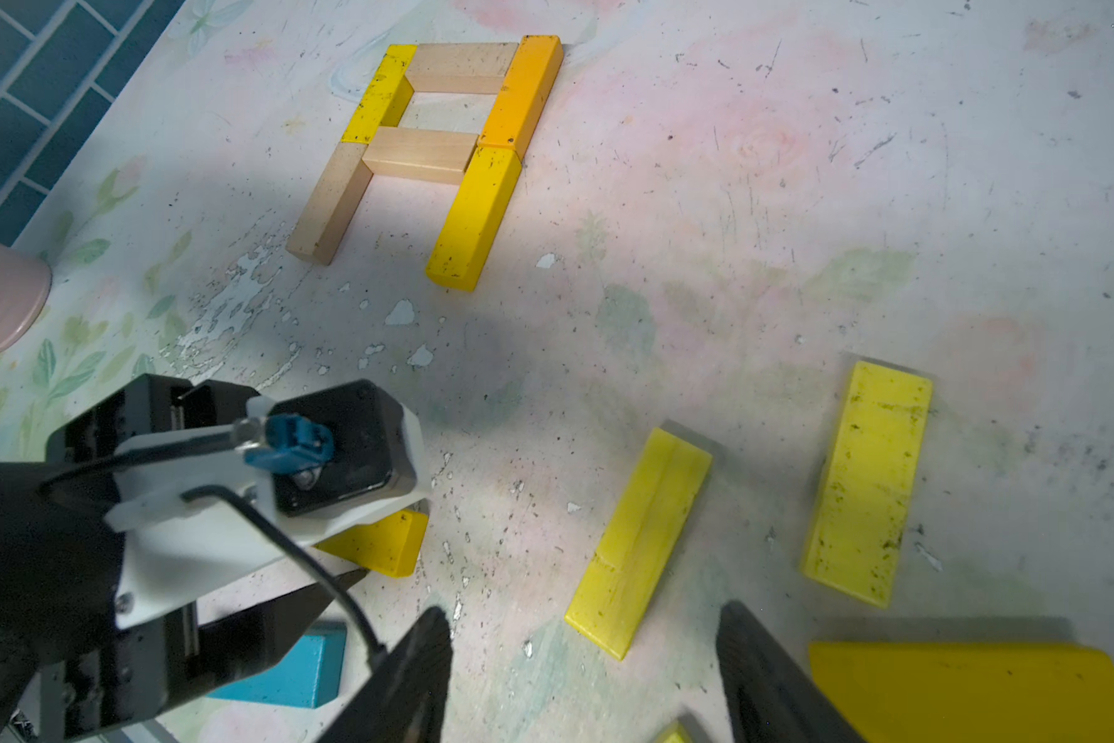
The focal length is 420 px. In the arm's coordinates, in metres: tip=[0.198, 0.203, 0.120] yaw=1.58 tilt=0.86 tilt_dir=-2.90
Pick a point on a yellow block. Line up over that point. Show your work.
Yellow block: at (606, 610)
Going straight down, the gripper lands at: (630, 587)
Offset right in the image ≈ -0.010 m
Offset up in the image ≈ -0.009 m
Image right, in the arm's axes = (cos(yaw), sin(yaw)) = (cos(1.58), sin(1.58)) = (-0.009, 1.000)
Image up, in the arm's axes = (-sin(yaw), cos(yaw)) = (-1.000, -0.009)
Move = offset right × image right + offset up × image up = -0.010 × (-0.009, 1.000) + (-0.009) × (-1.000, -0.009) = (0.009, -0.010) m
Goal = tip + move = (0.198, 0.203) + (0.009, -0.010) = (0.207, 0.193) m
Distance to move = √(0.009² + (-0.010)²) = 0.013 m
Lined up before the move (within 0.02 m)? 0.013 < 0.02, so yes
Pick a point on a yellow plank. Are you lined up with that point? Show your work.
Yellow plank: at (514, 116)
Going straight down, the gripper lands at: (630, 587)
Offset right in the image ≈ -0.066 m
Offset up in the image ≈ 0.270 m
Image right, in the arm's axes = (cos(yaw), sin(yaw)) = (cos(1.58), sin(1.58)) = (-0.009, 1.000)
Image up, in the arm's axes = (-sin(yaw), cos(yaw)) = (-1.000, -0.009)
Move = offset right × image right + offset up × image up = -0.066 × (-0.009, 1.000) + 0.270 × (-1.000, -0.009) = (-0.269, -0.068) m
Goal = tip + move = (0.198, 0.203) + (-0.269, -0.068) = (-0.071, 0.135) m
Distance to move = √((-0.269)² + (-0.068)²) = 0.277 m
Lined up (within 0.02 m)? 0.277 ≥ 0.02, so no
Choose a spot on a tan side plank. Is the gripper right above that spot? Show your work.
Tan side plank: at (405, 152)
Going straight down, the gripper lands at: (630, 587)
Offset right in the image ≈ -0.149 m
Offset up in the image ≈ 0.261 m
Image right, in the arm's axes = (cos(yaw), sin(yaw)) = (cos(1.58), sin(1.58)) = (-0.009, 1.000)
Image up, in the arm's axes = (-sin(yaw), cos(yaw)) = (-1.000, -0.009)
Move = offset right × image right + offset up × image up = -0.149 × (-0.009, 1.000) + 0.261 × (-1.000, -0.009) = (-0.260, -0.151) m
Goal = tip + move = (0.198, 0.203) + (-0.260, -0.151) = (-0.062, 0.052) m
Distance to move = √((-0.260)² + (-0.151)²) = 0.301 m
Lined up (within 0.02 m)? 0.301 ≥ 0.02, so no
